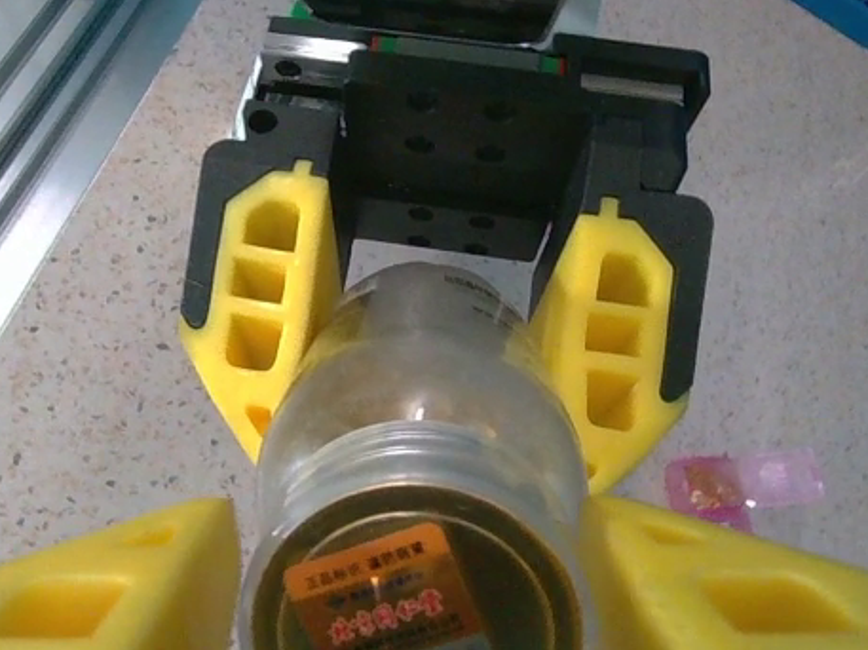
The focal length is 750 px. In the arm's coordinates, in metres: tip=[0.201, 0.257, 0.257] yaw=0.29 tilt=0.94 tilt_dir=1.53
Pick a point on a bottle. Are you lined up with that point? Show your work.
Bottle: at (416, 578)
Going straight down, the gripper lands at: (407, 534)
Gap right in the image ≈ -0.004 m
Gap up in the image ≈ -0.005 m
Image right, in the arm's axes = (cos(yaw), sin(yaw)) = (cos(0.29), sin(0.29)) = (0.958, 0.286)
Image up, in the arm's axes = (-sin(yaw), cos(yaw)) = (-0.286, 0.958)
Move = gap right × image right + gap up × image up = -0.004 × (0.958, 0.286) + (-0.005) × (-0.286, 0.958) = (-0.002, -0.006) m
New position = tip + move = (0.201, 0.257) + (-0.002, -0.006) = (0.199, 0.251) m
Distance to move = √((-0.002)² + (-0.006)²) = 0.006 m
Lined up (within 0.02 m)? 0.006 < 0.02, so yes
